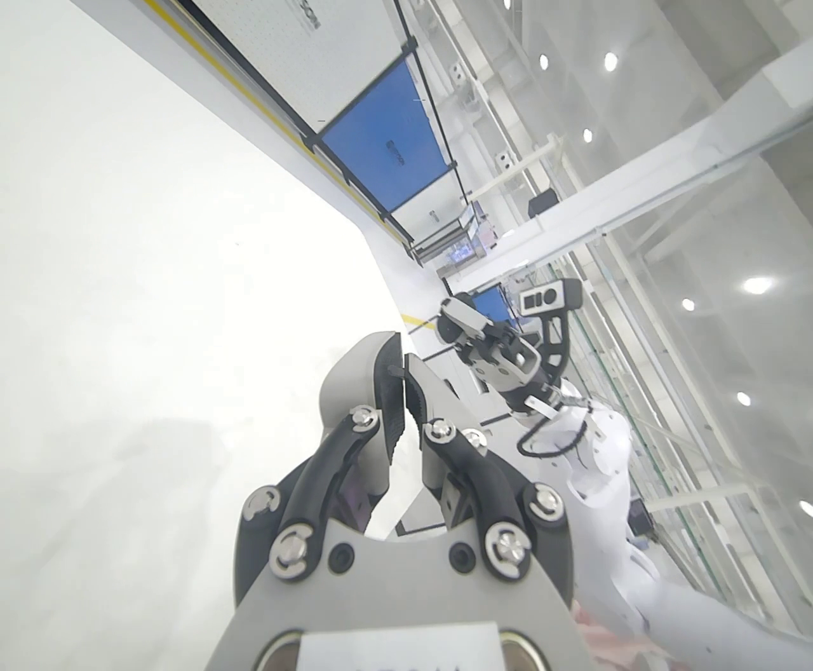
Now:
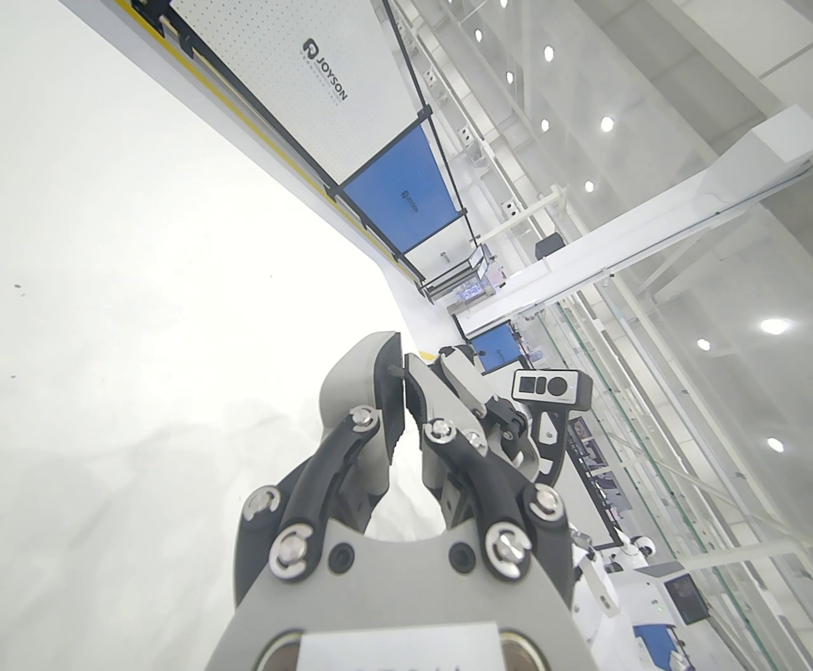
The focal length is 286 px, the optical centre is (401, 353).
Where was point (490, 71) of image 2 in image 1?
out of view
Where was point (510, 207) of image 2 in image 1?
[504, 159]
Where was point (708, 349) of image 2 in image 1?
[692, 309]
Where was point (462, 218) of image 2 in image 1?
[452, 172]
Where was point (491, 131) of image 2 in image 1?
[485, 68]
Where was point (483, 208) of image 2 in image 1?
[475, 160]
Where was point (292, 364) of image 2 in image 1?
[261, 341]
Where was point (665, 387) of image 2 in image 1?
[647, 347]
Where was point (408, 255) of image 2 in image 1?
[395, 214]
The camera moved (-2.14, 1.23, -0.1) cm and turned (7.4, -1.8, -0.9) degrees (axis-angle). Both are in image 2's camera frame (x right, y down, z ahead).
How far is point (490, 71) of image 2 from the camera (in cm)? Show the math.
Same point in image 1: out of view, so can't triangulate
Estimated depth ≈ 473.1 cm
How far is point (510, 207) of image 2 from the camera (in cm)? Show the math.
Same point in image 1: (504, 159)
Lens distortion: small
Without the rotation = (504, 159) rotated by (-7.4, 1.8, 0.9) degrees = (509, 209)
Shift in y = 209 − 207 = 2 px, too small to triangulate
Estimated depth ≈ 489.0 cm
